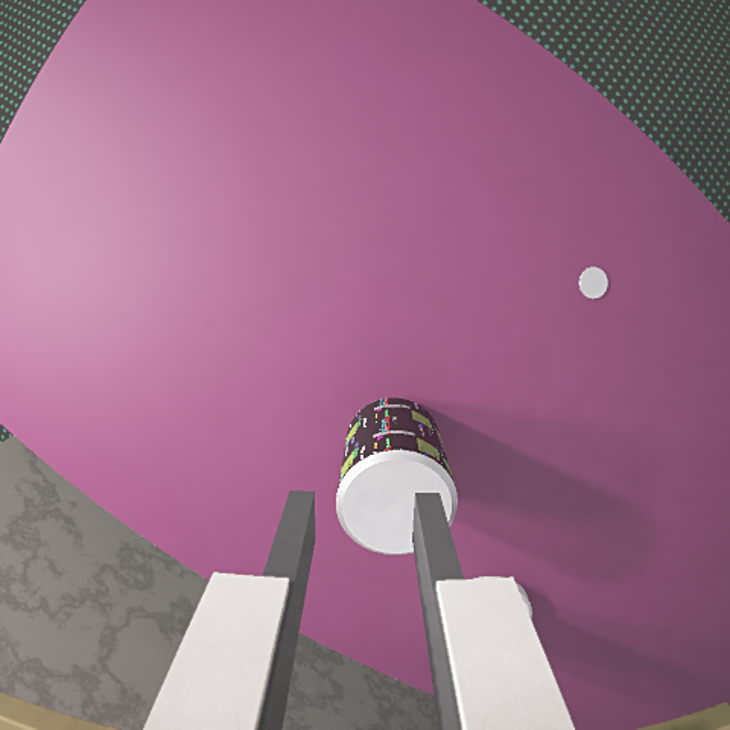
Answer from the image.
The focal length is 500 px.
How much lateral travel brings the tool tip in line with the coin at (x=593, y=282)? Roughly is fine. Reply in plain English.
That's 18 centimetres to the right.
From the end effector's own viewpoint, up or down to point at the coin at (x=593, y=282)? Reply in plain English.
The answer is up.
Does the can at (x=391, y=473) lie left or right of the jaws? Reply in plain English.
Right!
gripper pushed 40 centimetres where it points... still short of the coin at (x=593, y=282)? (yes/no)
No.
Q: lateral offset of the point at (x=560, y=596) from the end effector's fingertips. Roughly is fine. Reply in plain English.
Should be 19 centimetres to the right.
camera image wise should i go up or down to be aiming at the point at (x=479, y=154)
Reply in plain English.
Up in the wrist-cam view.
